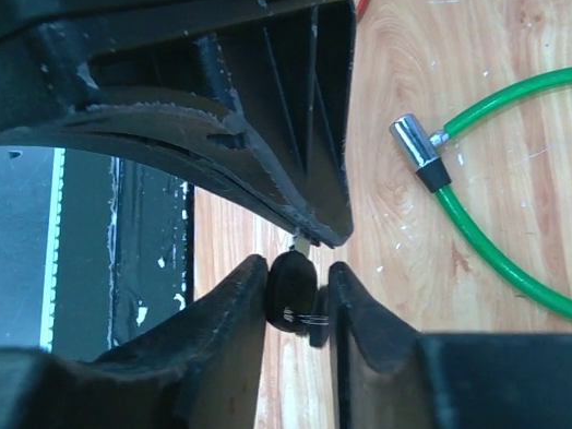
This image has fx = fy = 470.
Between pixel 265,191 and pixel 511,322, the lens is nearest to pixel 265,191.
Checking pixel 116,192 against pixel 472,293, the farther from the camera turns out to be pixel 116,192.
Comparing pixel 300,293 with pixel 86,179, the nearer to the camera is pixel 300,293.
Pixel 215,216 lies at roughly 0.383 meters from the camera.
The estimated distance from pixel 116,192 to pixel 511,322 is 0.326 meters.
